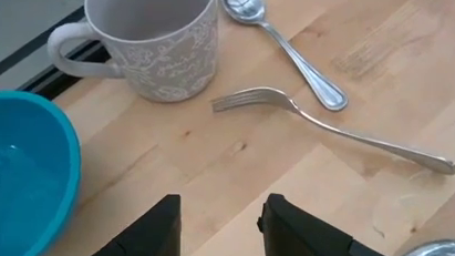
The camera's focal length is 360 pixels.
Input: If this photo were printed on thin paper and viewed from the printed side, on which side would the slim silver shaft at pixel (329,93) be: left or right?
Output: Right.
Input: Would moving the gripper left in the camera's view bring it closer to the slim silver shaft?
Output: No.
